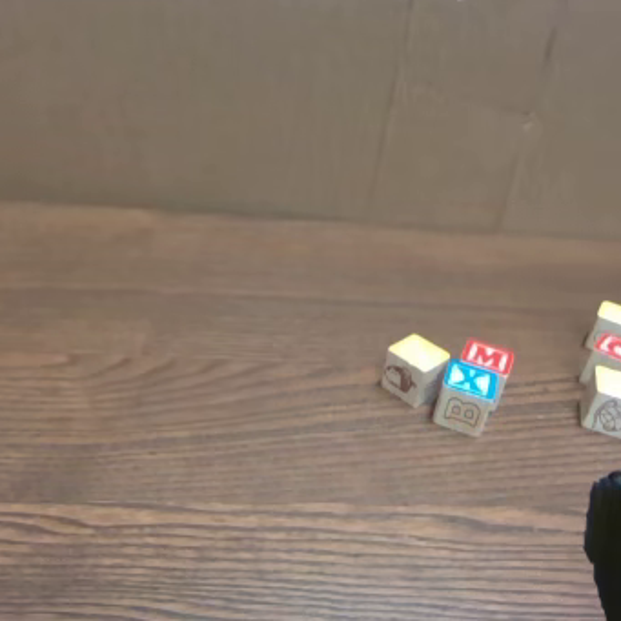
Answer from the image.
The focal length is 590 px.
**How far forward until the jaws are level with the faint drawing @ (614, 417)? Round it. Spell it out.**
Twenty-two centimetres

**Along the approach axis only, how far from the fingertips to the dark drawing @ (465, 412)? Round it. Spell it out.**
Twenty-two centimetres

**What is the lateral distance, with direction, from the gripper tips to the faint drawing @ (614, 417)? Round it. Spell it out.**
Right by twenty-one centimetres

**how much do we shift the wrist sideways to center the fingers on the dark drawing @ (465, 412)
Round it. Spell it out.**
Right by eleven centimetres

